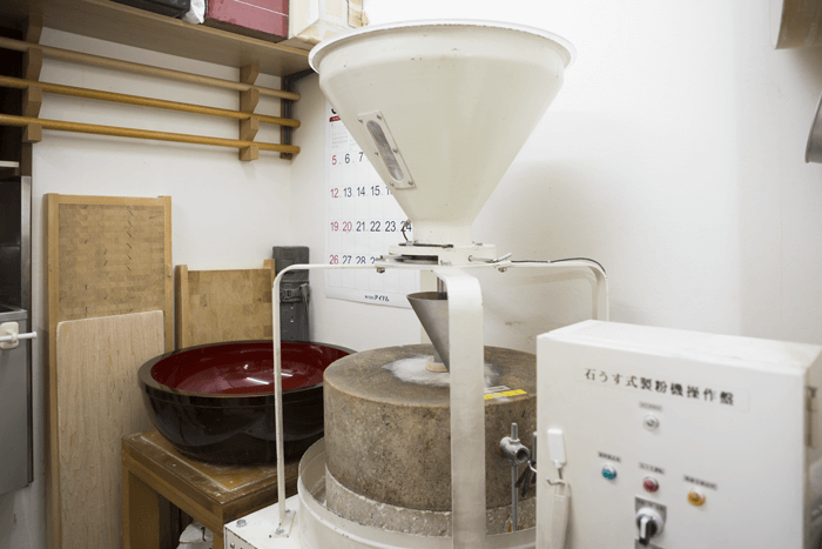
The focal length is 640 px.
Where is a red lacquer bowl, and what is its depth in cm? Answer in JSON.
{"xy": [237, 397], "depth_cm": 132.5}
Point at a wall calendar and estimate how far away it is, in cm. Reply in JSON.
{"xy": [361, 225], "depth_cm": 193.0}
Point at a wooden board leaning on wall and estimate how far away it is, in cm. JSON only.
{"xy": [223, 305], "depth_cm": 200.2}
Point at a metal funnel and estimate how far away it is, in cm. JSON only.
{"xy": [440, 108], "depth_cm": 105.9}
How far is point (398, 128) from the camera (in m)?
1.09
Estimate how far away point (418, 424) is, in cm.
103.9
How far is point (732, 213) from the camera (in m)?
1.21
